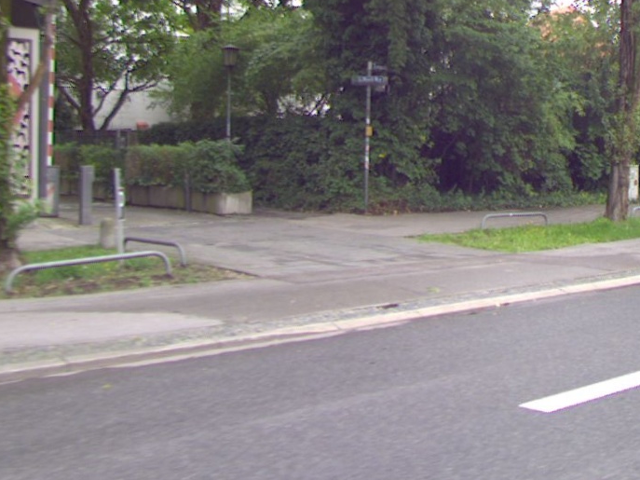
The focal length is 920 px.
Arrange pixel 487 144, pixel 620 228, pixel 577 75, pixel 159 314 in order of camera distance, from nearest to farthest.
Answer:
pixel 159 314
pixel 620 228
pixel 487 144
pixel 577 75

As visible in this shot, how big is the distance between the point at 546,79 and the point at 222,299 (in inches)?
727

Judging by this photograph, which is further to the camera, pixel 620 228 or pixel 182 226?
pixel 182 226

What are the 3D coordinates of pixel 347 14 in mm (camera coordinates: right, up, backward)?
(673, 5207, -21984)

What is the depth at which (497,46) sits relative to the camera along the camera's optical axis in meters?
21.2

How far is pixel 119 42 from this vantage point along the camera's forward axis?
4351 cm

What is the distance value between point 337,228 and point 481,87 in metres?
8.95

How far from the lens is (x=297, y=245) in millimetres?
14946

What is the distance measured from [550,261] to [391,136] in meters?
9.32

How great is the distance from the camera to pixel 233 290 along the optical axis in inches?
410

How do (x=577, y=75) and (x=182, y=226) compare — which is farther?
(x=577, y=75)

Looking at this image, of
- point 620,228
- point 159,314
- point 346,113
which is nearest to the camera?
point 159,314

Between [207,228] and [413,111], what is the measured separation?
265 inches

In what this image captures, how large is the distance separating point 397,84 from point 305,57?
120 inches

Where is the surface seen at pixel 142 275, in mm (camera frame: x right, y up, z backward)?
(-2064, -382, -11337)

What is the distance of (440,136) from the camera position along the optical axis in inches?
1037

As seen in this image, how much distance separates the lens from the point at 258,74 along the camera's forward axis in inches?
955

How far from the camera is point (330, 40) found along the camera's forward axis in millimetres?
22008

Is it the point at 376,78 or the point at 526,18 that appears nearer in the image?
the point at 376,78

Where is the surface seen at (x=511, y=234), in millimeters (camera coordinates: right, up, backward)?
(3513, 88, -16656)

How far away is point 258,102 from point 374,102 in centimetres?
728

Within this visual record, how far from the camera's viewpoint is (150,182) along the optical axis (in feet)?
79.3

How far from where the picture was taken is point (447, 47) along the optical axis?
2552cm
